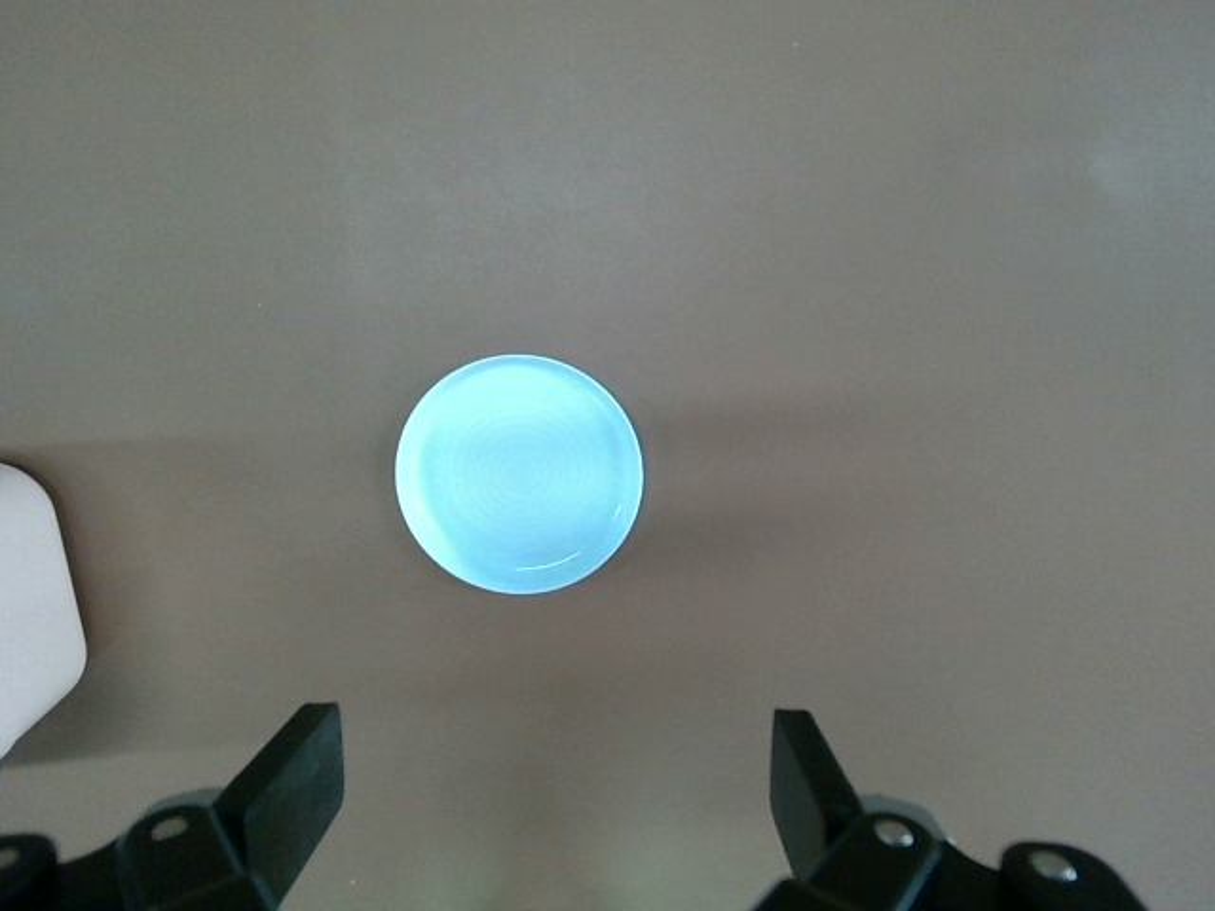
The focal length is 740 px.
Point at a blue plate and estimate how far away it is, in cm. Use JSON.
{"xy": [517, 454], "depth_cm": 56.3}
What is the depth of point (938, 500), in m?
0.590
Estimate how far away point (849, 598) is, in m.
0.604
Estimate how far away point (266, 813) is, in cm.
11.6
